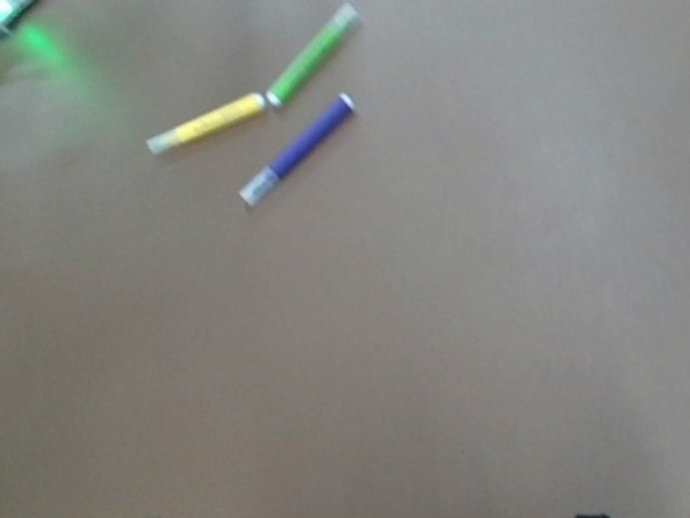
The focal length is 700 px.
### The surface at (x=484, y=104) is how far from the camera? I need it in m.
0.570 meters

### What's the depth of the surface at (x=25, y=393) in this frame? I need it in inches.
24.6 inches

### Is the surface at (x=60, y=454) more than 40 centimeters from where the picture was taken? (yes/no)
yes

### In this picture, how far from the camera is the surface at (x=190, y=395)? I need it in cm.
53.9 centimeters

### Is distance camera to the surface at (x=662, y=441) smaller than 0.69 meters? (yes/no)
yes

